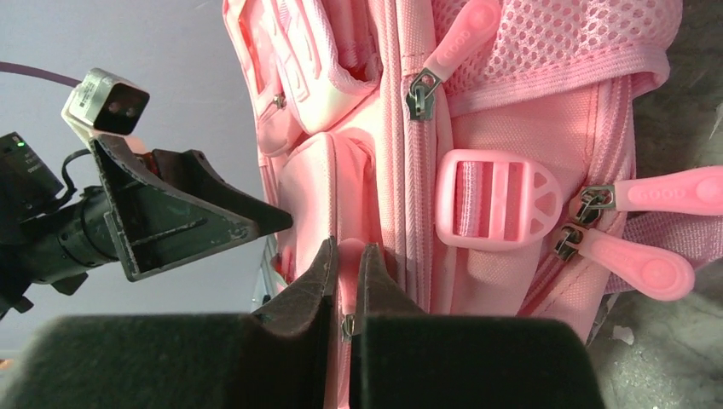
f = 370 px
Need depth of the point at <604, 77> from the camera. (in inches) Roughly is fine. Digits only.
4

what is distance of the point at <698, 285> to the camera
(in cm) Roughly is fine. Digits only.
12

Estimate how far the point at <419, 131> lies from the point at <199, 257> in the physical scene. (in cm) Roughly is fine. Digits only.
20

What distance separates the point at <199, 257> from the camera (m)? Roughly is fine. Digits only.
0.26

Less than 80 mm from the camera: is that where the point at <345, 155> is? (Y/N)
N

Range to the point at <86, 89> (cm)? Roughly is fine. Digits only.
28

